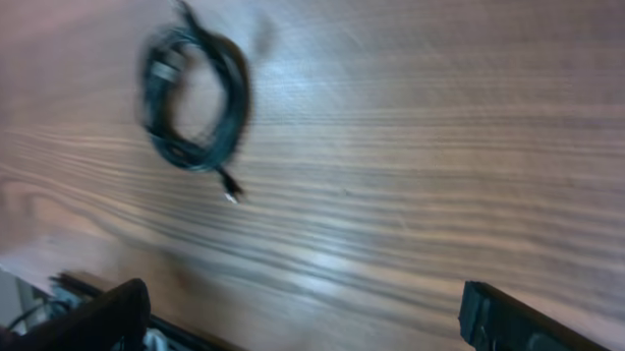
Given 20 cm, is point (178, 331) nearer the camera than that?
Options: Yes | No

No

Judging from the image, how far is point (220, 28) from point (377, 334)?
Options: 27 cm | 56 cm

27 cm

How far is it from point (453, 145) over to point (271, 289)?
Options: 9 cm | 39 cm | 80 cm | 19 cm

19 cm

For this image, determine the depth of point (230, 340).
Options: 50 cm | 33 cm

33 cm

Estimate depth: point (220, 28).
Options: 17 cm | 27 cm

27 cm

